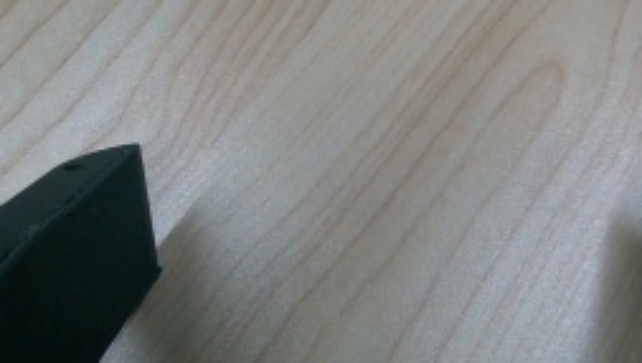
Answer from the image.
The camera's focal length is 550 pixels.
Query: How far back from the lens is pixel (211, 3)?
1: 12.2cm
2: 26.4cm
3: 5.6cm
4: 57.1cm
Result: 1
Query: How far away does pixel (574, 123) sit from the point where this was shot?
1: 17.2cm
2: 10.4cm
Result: 2
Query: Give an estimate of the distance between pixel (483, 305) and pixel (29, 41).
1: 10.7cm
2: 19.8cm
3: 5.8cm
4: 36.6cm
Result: 1
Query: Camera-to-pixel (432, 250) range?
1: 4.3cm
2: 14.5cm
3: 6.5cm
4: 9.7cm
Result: 4
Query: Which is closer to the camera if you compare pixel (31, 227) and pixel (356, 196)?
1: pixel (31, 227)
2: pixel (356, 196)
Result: 1
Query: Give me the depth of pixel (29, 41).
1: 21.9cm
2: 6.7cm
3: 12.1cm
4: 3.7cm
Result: 3
